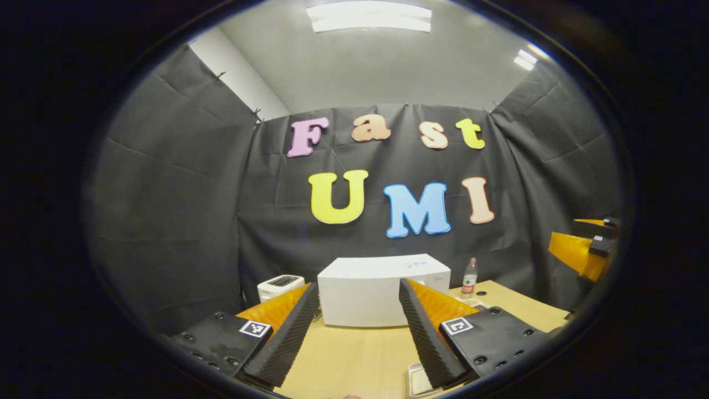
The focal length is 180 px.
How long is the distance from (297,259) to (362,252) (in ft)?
1.216

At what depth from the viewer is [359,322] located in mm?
506

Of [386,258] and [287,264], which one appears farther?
[287,264]

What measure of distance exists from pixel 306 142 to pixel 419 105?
0.917 metres

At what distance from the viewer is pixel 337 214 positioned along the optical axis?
3.142ft

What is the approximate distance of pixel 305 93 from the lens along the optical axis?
2203 millimetres

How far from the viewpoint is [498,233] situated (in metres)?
0.814

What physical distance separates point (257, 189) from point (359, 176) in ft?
2.158

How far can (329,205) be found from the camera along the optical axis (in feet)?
3.192

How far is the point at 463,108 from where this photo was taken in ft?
3.459

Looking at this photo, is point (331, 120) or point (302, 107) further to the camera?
point (302, 107)

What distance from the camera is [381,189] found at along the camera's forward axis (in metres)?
0.972

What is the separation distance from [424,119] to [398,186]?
0.623 meters

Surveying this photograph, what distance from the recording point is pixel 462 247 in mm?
849

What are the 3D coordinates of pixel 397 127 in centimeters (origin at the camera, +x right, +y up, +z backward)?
(28.3, 57.1, -106.1)

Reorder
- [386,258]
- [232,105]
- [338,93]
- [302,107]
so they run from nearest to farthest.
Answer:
[386,258] < [232,105] < [338,93] < [302,107]

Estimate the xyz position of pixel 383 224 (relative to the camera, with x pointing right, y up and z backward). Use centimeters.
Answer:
(15.3, -13.1, -93.3)
